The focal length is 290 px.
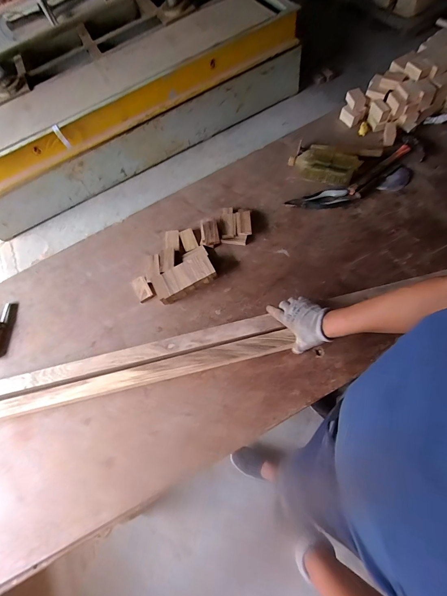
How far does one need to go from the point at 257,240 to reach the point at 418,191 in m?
0.499

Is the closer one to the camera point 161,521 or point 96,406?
point 96,406

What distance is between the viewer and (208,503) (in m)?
1.283

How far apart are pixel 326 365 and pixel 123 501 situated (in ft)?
1.897

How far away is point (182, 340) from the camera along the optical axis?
0.767 metres

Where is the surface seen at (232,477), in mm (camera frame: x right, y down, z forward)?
(42, 821, 1318)

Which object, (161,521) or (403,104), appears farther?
(161,521)

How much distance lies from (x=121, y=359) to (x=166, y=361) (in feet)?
0.412

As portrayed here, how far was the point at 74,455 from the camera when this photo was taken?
73.1 cm

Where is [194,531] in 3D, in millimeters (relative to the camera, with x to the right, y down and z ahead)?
(-125, 1002, 1236)

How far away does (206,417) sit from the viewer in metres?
0.717

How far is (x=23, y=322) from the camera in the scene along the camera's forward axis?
0.916 metres

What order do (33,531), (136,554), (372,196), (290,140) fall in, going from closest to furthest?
(33,531) → (372,196) → (290,140) → (136,554)

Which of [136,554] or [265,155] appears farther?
[136,554]

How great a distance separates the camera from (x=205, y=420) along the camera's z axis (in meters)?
0.715

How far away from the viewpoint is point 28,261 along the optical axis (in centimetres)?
203.2

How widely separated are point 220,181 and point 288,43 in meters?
1.794

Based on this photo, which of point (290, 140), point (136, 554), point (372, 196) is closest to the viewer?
point (372, 196)

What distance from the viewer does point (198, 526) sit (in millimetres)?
1246

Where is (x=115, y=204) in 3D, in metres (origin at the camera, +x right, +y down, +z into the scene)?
(-0.805, -0.696, 2.140)

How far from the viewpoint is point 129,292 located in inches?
35.40

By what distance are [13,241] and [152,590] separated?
216.8 centimetres

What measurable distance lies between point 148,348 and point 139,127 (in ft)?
5.702
